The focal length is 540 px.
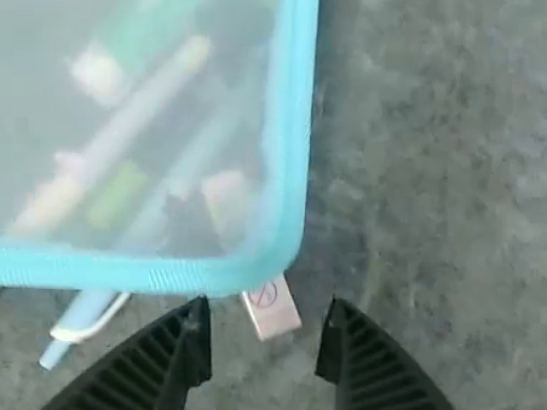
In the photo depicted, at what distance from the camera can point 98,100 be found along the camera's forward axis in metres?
0.196

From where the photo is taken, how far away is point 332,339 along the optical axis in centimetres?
12.0

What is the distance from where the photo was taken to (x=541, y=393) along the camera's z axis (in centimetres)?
21.2

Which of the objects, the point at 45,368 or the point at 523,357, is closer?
the point at 45,368

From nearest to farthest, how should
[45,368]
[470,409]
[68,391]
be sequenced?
[68,391], [45,368], [470,409]

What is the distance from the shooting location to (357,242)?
20.6cm

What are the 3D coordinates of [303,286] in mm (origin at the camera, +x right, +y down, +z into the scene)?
(11, 30, 200)

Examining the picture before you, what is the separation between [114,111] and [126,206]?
3.4 centimetres

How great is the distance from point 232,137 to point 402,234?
74mm

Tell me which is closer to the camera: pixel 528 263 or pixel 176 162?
pixel 176 162

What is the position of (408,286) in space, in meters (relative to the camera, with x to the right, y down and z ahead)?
(0.051, 0.031, 0.207)

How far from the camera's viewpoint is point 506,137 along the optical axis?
0.733ft

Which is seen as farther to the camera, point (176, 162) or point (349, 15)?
point (349, 15)

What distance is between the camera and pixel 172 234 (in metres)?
0.193

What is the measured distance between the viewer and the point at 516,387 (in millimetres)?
210

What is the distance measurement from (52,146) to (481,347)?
17.5 centimetres

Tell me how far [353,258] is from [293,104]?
0.065 meters

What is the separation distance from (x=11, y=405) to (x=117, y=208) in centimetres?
7.5

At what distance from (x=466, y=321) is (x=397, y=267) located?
0.034 m

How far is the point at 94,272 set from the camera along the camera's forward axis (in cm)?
14.2

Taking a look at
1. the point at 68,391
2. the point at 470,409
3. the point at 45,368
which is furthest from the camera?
the point at 470,409

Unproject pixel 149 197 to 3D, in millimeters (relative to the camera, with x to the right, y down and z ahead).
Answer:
(-44, -3, 194)

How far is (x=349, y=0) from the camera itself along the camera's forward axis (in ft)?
0.721
